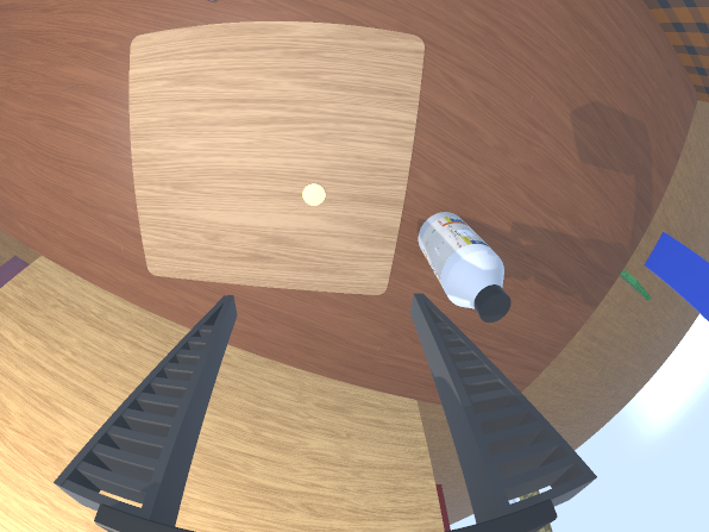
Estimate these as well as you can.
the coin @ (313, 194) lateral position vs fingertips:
Left: 9 mm.
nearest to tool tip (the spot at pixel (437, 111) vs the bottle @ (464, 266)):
The bottle @ (464, 266).
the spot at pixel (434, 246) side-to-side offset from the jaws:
Right: 114 mm.
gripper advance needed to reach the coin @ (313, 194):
213 mm.
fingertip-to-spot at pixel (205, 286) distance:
300 mm.
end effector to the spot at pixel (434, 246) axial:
163 mm.
